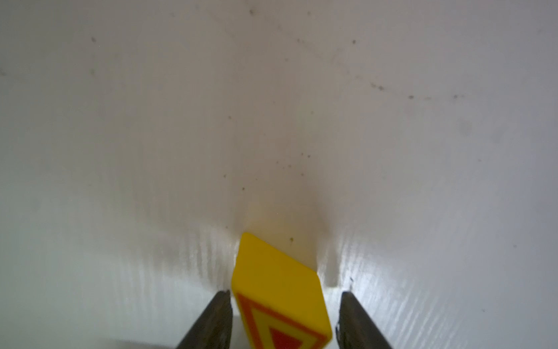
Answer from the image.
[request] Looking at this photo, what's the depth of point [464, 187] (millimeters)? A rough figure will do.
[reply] About 85mm.
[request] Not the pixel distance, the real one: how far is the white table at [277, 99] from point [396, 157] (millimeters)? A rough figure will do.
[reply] About 48mm.
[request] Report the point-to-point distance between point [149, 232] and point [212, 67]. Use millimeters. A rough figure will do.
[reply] About 64mm.
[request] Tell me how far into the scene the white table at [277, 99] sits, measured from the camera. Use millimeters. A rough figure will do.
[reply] About 75mm.
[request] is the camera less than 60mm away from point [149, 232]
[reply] No.
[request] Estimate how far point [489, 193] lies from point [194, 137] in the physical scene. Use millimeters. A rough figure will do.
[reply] About 114mm.
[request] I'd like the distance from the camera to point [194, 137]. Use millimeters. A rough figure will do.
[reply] About 79mm.
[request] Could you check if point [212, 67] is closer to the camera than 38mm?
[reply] No.
